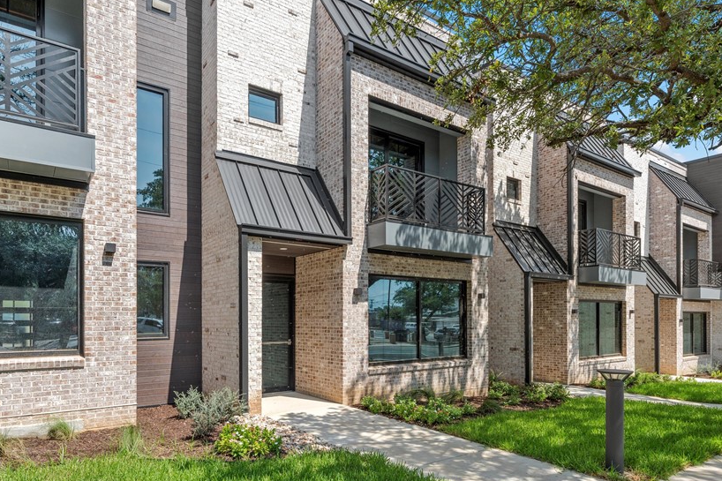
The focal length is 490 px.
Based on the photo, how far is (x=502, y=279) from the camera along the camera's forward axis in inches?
558

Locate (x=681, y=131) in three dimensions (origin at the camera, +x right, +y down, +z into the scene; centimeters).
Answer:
(478, -163, 752)

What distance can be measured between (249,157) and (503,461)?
6951 mm

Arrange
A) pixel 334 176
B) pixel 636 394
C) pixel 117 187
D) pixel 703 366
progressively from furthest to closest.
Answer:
pixel 703 366 → pixel 636 394 → pixel 334 176 → pixel 117 187

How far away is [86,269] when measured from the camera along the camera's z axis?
24.1 feet

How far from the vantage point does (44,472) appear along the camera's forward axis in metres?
5.14

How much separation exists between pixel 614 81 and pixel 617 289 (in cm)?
1171

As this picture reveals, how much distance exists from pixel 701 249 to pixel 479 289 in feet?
52.5

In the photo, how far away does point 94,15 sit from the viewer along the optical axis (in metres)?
7.60

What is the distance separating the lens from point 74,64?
752 centimetres

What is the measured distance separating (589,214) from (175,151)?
588 inches

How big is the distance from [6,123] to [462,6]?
6820mm

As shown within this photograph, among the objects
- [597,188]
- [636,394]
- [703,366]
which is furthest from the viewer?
[703,366]

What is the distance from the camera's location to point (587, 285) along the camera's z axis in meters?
16.3

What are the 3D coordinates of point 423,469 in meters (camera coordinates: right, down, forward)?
(0.77, 2.86, 6.21)

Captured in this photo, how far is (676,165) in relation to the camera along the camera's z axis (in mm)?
24398

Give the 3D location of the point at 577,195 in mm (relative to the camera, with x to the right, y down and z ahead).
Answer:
(7033, -1481, 16267)

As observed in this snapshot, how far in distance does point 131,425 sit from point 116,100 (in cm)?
521

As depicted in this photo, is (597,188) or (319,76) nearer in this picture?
(319,76)

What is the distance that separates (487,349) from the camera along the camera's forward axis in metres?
12.6

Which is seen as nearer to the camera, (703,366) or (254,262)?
(254,262)

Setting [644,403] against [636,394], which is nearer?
[644,403]

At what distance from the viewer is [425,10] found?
8008 mm
